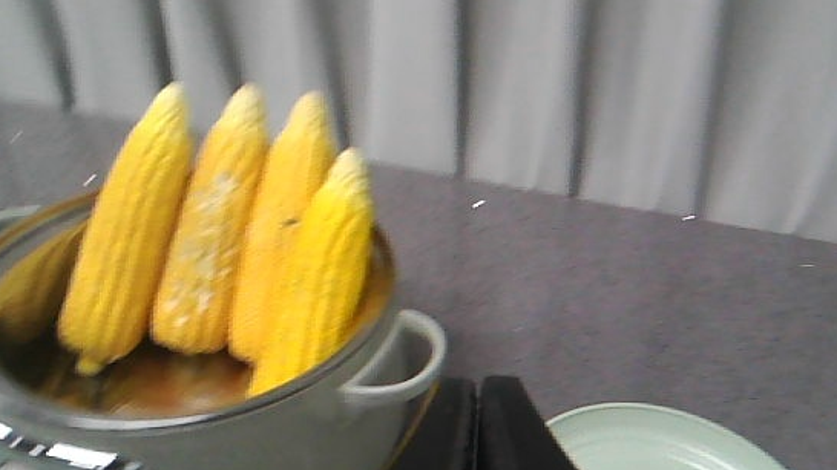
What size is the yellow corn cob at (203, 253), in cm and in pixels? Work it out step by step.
True span ≈ 17.4 cm
Opposite edges: (183, 353), (238, 90)
Span in pixels = sqrt((238 - 183)^2 + (353 - 90)^2) = 269 px
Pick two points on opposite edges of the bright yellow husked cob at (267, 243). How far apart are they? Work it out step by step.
True span ≈ 16.8 cm
Opposite edges: (229, 346), (323, 98)
Span in pixels = sqrt((323 - 229)^2 + (346 - 98)^2) = 265 px
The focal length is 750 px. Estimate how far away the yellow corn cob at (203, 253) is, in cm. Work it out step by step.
Distance from the camera = focal length * true span / span in pixels = 750 * 17.4 / 269 = 48.5 cm
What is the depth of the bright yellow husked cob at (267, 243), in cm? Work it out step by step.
Distance from the camera = focal length * true span / span in pixels = 750 * 16.8 / 265 = 47.5 cm
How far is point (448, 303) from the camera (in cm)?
62.8
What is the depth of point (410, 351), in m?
0.436
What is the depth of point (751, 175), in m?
0.748
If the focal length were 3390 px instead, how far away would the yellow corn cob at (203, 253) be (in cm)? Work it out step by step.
Distance from the camera = focal length * true span / span in pixels = 3390 * 17.4 / 269 = 219.3 cm
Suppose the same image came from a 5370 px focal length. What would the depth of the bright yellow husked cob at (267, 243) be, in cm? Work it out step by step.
Distance from the camera = focal length * true span / span in pixels = 5370 * 16.8 / 265 = 340.4 cm
